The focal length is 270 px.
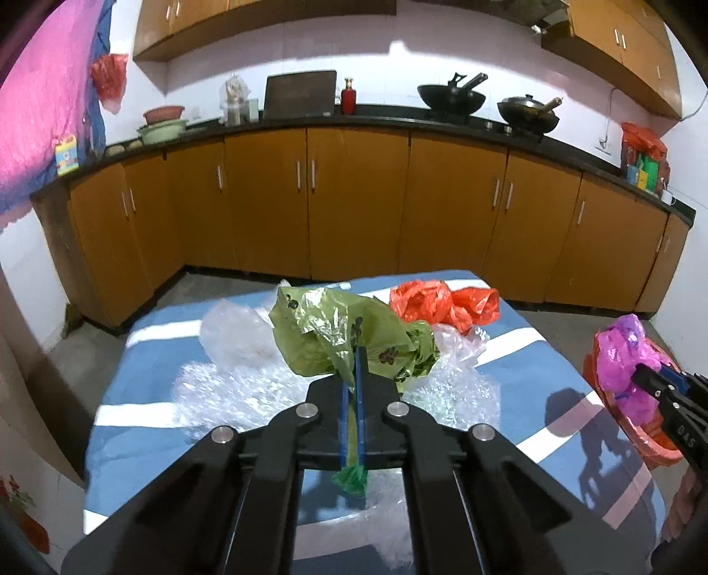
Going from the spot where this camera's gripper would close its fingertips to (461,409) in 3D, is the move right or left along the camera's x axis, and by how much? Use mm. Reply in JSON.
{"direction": "right", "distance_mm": 88}

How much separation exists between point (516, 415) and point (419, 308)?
0.508 feet

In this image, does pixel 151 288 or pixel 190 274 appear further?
pixel 190 274

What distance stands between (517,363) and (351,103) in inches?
55.98

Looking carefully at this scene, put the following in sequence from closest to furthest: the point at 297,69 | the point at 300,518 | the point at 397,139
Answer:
the point at 300,518 → the point at 397,139 → the point at 297,69

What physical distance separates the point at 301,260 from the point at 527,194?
3.270ft

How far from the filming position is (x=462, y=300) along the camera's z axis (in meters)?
0.272

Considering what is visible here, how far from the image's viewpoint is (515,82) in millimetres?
1001

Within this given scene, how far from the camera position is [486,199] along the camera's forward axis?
0.918 m

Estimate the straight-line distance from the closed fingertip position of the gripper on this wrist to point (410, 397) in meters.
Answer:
0.081

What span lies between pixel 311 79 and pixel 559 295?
173.0 centimetres

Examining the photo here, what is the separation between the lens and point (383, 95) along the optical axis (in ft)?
3.953

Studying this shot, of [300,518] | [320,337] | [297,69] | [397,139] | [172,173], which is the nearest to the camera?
[320,337]

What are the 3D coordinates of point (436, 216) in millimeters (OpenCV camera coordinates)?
(317, -273, 995)

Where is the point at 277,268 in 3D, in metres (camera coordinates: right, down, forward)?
(-0.355, -0.091, 1.238)

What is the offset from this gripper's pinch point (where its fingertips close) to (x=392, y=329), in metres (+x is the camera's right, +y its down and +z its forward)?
(0.020, -0.014, 0.004)

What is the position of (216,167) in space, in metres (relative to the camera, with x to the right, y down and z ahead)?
(-0.602, -0.527, 1.003)

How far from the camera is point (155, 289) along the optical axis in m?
1.110

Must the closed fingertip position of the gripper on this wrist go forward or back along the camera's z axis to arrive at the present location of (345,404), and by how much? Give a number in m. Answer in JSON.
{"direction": "back", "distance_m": 0.043}

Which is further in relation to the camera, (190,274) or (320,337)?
(190,274)

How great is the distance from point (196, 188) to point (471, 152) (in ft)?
3.899

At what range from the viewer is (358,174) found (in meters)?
0.954

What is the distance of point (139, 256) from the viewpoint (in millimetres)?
974

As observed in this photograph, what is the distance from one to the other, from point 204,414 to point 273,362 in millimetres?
74

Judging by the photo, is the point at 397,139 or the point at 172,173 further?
the point at 172,173

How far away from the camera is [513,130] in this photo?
940mm

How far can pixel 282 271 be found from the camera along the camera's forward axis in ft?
4.082
